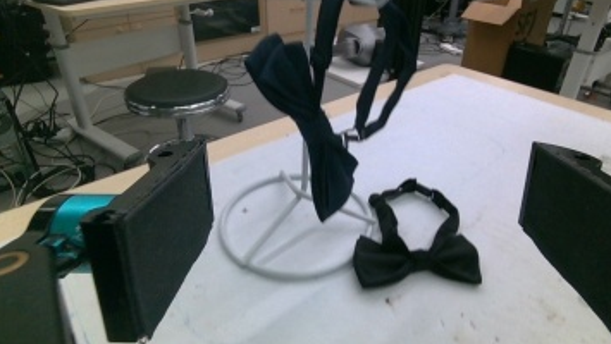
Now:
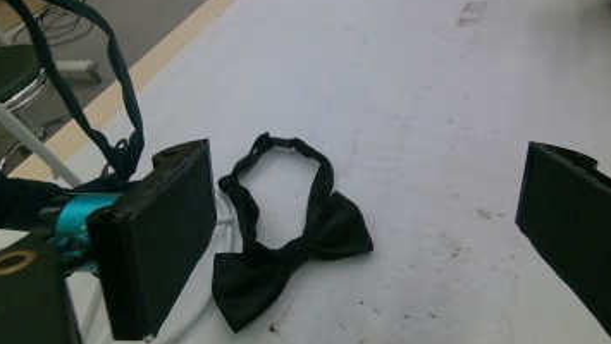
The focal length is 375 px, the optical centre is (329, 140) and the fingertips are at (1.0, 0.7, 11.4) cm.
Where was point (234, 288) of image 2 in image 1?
[370, 261]
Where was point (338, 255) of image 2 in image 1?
[451, 275]
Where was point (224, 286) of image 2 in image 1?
[362, 257]
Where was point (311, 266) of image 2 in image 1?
[428, 275]
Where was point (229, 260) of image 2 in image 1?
[369, 243]
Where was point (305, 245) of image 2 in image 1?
[430, 256]
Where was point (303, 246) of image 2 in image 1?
[428, 256]
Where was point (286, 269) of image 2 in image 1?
[411, 265]
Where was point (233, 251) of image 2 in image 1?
[372, 239]
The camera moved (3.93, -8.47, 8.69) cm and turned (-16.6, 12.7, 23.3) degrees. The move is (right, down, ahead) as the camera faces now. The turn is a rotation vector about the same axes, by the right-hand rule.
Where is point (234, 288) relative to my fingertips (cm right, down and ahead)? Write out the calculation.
In image 1: (370, 261)
Lens distortion: small
With the camera's turn undone = (370, 261) rotated by (16.6, -12.7, -23.3) degrees = (309, 142)
Shift in y = 142 - 288 = -146 px
Pixels from centre = 142 - 140 = 2 px
Depth = (focal length * move down - pixels from centre * move ahead) / shift = (375 * (-8.47) - 2 * 8.69) / (-146) = (-3176.25 - 17.38) / (-146) = -3193.63 / (-146) = 21.9 cm
Right of the camera = (x - centre x) * depth / focal length = (234 - 329) * 21.9 / 375 = -5.5 cm
Down from the camera = (y - centre y) * depth / focal length = (288 - 140) * 21.9 / 375 = 8.6 cm
From the fingertips = (right, down, depth) - fingertips = (-5.5, 8.6, 21.9) - (1.0, 0.7, 11.4) = (-6.5, 7.9, 10.5) cm
Between the fingers? no
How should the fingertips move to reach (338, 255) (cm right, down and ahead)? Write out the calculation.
In image 1: (451, 275)
Lens distortion: small
With the camera's turn undone = (451, 275) rotated by (16.6, -12.7, -23.3) degrees = (380, 122)
Shift in y = 122 - 255 = -133 px
Pixels from centre = 122 - 140 = -18 px
Depth = (focal length * move down - pixels from centre * move ahead) / shift = (375 * (-8.47) - (-18) * 8.69) / (-133) = (-3176.25 - (-156.42)) / (-133) = -3019.83 / (-133) = 22.7 cm
Right of the camera = (x - centre x) * depth / focal length = (338 - 329) * 22.7 / 375 = 0.5 cm
Down from the camera = (y - centre y) * depth / focal length = (255 - 140) * 22.7 / 375 = 7.0 cm
From the fingertips = (right, down, depth) - fingertips = (0.5, 7.0, 22.7) - (1.0, 0.7, 11.4) = (-0.5, 6.3, 11.3) cm
Between the fingers? no
